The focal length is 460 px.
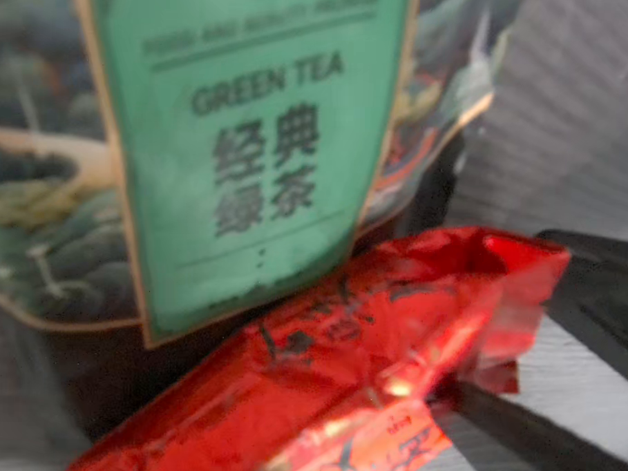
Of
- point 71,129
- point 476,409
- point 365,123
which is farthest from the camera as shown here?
point 476,409

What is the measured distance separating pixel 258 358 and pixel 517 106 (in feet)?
0.189

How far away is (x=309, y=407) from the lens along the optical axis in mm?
67

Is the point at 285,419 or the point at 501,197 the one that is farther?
the point at 501,197

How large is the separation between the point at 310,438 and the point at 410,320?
0.072 ft

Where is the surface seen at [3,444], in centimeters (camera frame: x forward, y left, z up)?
(6.2, 4.8, -3.1)

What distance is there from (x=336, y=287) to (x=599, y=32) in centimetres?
5.7

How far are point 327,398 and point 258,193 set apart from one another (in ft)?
0.101

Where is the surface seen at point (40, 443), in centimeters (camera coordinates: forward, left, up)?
(6.6, 4.5, -3.2)

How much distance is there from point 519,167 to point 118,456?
0.085m

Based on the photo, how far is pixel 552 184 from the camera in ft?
0.362

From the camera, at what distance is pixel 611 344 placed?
0.120 m

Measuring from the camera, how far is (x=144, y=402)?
0.068 m

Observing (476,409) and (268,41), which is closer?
(268,41)

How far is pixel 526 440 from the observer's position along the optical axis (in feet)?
0.274

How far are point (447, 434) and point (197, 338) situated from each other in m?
0.054

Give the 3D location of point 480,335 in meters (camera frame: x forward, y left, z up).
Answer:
(0.085, -0.025, -0.016)

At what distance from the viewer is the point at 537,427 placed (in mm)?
84

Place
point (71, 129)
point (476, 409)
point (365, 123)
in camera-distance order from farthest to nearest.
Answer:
point (476, 409) > point (365, 123) > point (71, 129)

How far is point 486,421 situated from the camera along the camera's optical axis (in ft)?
0.281

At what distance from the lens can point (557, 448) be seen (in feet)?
0.269

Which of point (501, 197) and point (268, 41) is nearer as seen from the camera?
point (268, 41)

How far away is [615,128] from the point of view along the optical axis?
111 millimetres
